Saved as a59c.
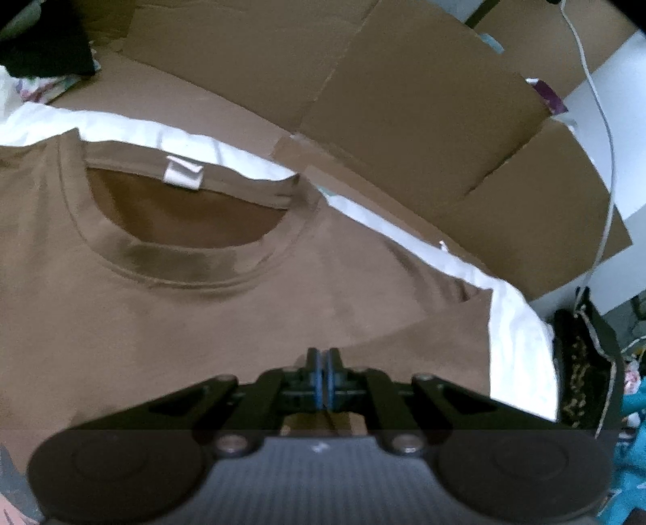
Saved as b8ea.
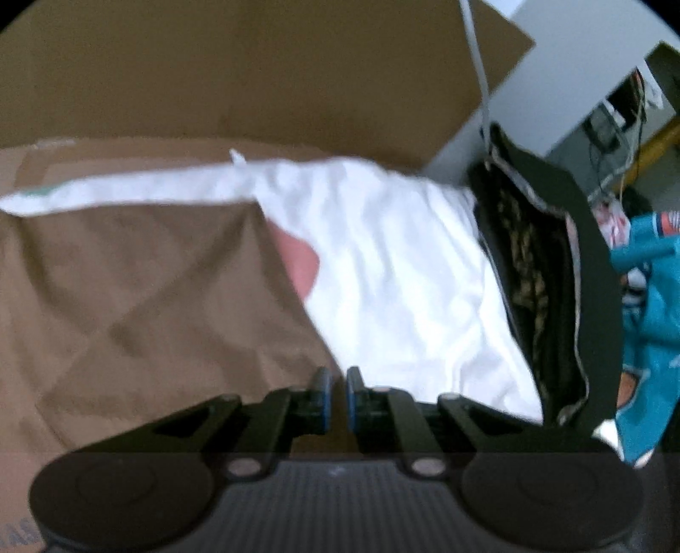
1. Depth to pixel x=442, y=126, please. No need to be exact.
roughly 28 cm
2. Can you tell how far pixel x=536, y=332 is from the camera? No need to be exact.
roughly 25 cm
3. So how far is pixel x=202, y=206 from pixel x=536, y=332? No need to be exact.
roughly 29 cm
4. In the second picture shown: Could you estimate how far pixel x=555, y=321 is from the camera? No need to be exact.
roughly 23 cm
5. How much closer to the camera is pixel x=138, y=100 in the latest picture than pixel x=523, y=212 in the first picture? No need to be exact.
10 cm
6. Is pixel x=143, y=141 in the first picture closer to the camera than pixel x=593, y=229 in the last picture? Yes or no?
yes
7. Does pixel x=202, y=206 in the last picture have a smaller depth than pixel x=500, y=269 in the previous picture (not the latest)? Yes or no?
yes
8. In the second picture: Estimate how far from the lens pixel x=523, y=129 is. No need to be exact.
roughly 29 cm
